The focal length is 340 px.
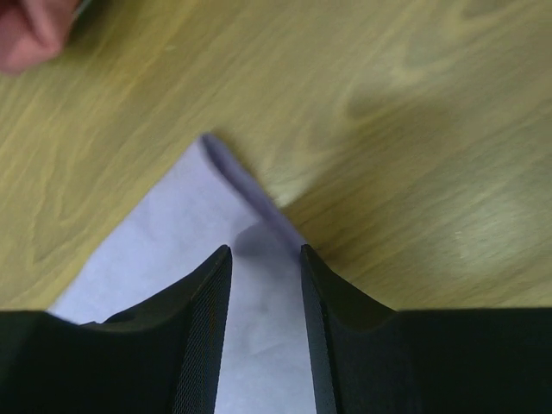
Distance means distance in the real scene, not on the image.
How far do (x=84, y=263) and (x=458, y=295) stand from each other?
0.196m

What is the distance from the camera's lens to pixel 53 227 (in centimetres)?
19.8

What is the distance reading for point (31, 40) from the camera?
0.124m

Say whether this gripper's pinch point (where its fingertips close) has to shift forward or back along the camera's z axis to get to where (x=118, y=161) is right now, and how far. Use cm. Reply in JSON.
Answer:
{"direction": "forward", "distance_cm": 2.4}

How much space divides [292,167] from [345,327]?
9.3 centimetres

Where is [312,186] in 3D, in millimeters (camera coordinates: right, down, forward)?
(15, -9, 145)

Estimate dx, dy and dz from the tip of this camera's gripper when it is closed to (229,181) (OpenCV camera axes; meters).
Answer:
(-0.016, -0.032, 0.003)

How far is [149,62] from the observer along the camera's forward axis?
15.6 centimetres

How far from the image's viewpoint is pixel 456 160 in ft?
0.412

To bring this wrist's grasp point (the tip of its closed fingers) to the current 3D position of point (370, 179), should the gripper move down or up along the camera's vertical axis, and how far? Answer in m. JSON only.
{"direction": "up", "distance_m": 0.031}

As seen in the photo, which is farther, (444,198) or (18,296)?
(18,296)

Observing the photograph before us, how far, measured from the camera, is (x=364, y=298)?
3.47 inches

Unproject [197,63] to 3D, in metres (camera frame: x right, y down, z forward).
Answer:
(-0.035, -0.064, 0.148)

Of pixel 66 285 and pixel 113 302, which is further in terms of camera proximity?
pixel 66 285

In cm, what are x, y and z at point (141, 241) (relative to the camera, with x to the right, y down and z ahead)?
(-6.8, 1.6, 16.8)

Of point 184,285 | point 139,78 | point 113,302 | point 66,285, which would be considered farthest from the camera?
point 66,285

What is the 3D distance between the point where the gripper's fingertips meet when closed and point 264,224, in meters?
0.013

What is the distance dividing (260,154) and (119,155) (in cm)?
7.7

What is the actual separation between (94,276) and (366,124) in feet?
0.527

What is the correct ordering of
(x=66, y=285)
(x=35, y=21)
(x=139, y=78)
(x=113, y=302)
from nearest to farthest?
(x=35, y=21) < (x=139, y=78) < (x=113, y=302) < (x=66, y=285)

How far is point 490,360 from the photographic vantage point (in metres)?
0.031

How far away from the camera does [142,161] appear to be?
6.64 inches

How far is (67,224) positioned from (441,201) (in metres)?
0.196

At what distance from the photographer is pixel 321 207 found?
0.478ft

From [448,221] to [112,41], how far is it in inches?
6.68

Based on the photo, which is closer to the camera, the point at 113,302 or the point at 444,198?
the point at 444,198

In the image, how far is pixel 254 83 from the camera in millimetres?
143
